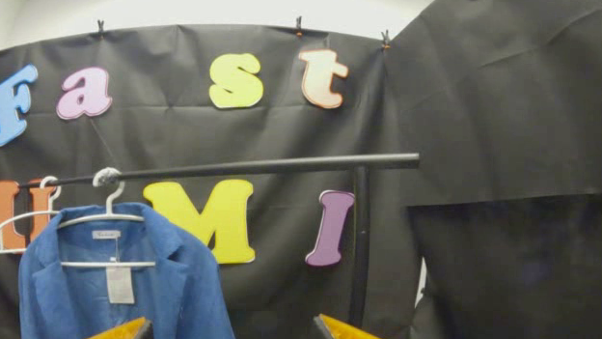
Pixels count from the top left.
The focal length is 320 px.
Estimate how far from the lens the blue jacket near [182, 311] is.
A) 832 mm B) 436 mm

B) 436 mm

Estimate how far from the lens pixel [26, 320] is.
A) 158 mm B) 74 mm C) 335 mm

C) 335 mm

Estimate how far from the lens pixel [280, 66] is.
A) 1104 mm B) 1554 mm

A) 1104 mm

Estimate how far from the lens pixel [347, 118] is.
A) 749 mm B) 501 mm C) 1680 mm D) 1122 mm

D) 1122 mm

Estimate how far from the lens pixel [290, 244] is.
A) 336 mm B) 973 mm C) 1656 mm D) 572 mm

B) 973 mm

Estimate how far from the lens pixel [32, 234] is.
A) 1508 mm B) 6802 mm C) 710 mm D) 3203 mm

C) 710 mm

